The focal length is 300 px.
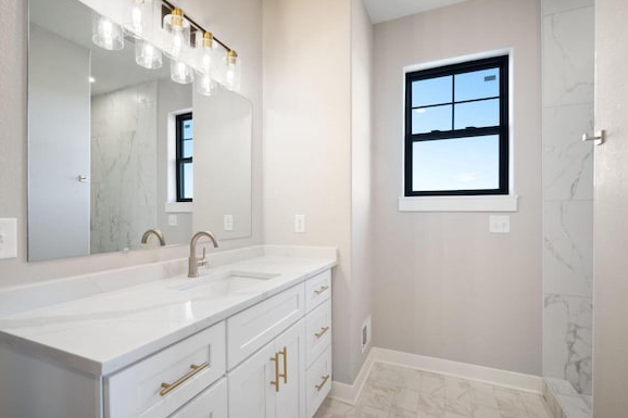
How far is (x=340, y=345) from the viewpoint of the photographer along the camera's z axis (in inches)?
74.9

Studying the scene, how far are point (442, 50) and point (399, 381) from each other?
2.45 metres

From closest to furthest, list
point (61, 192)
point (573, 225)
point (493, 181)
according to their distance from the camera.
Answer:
point (61, 192) → point (573, 225) → point (493, 181)

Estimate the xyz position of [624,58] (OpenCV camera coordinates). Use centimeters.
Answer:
(103, -50, 102)

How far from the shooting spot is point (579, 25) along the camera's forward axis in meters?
1.89

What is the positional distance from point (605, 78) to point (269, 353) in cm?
165

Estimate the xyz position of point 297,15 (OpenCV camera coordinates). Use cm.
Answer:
(-12, -131, 204)

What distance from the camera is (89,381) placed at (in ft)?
2.05

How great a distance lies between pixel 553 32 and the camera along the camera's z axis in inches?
76.5

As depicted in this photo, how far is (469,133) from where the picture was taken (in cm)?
228

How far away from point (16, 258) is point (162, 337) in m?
0.58

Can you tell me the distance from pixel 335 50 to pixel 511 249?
1.79 meters

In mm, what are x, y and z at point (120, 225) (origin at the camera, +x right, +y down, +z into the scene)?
(-779, 66, 1188)

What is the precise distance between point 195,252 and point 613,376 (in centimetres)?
169

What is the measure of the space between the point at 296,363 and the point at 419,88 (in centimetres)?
221

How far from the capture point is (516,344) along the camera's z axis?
206cm

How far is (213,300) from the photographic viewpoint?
1.02 m

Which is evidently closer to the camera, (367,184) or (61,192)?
(61,192)

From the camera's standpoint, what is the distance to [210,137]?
1679mm

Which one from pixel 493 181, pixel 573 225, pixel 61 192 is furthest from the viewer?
pixel 493 181

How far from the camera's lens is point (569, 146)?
6.23 feet

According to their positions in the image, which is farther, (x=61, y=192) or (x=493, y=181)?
(x=493, y=181)
